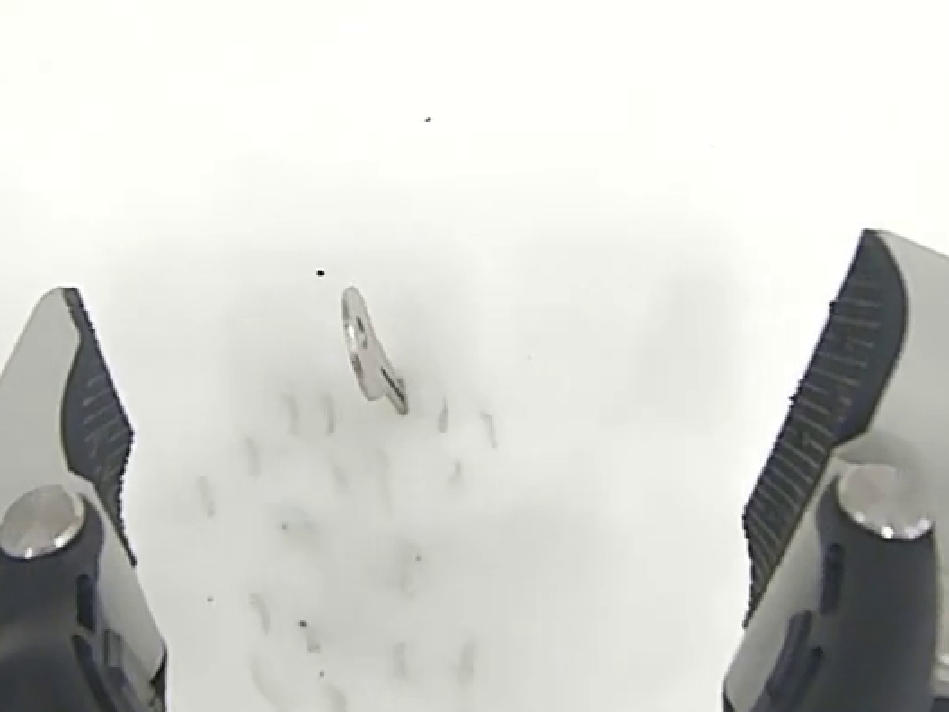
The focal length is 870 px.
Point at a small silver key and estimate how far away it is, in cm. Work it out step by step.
Location: (372, 346)
Opposite edges: (342, 303), (395, 413)
Size in pixels = √((395 - 342)² + (413 - 303)²) = 122 px
True size ≈ 2.2 cm
Depth = focal length × true size / size in pixels = 870 × 2.2 / 122 = 15.7 cm
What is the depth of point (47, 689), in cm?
6.9
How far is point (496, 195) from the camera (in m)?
0.158
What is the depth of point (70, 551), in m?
0.080
